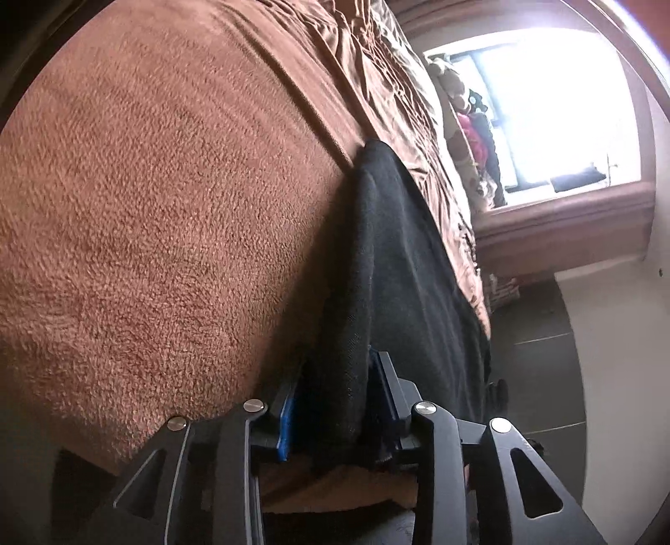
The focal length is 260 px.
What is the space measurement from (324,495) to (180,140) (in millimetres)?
185

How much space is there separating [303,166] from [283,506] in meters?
0.197

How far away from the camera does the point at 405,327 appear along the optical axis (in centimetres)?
17.9

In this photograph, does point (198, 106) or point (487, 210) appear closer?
point (198, 106)

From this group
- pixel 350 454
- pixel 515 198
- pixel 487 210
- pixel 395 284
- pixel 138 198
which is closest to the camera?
pixel 138 198

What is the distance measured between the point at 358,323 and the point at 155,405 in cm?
9.1

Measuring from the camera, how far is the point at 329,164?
7.34 inches

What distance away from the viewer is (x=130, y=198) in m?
0.063

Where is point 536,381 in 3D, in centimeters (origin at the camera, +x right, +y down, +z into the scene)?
(139.3, 63.4, 130.9)

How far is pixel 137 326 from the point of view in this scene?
62 millimetres

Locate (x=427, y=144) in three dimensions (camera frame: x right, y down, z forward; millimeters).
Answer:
(282, -447, 665)

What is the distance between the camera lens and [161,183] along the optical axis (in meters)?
0.074

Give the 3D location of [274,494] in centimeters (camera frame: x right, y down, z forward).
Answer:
(-2.8, 9.3, 8.9)

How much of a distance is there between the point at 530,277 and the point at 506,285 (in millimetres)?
296

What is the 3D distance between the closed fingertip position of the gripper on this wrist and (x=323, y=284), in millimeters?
45

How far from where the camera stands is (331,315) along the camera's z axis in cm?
12.5

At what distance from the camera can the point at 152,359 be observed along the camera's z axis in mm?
65

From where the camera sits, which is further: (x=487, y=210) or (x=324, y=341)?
(x=487, y=210)

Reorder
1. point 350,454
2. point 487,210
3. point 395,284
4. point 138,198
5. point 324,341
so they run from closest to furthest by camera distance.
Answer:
point 138,198
point 350,454
point 324,341
point 395,284
point 487,210

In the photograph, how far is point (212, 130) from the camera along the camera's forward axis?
0.097 meters

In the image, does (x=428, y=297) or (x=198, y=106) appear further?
(x=428, y=297)

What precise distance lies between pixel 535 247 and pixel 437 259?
1894 millimetres

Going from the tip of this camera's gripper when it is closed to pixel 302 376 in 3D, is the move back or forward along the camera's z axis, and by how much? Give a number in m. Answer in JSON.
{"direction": "back", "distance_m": 0.029}

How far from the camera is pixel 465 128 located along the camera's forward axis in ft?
4.505

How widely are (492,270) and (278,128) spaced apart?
82.26 inches

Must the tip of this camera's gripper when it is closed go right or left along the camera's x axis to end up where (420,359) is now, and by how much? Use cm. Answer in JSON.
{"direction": "right", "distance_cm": 6.3}

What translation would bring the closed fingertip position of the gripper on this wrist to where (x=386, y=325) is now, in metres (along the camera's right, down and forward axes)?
(0.033, -0.012, 0.036)
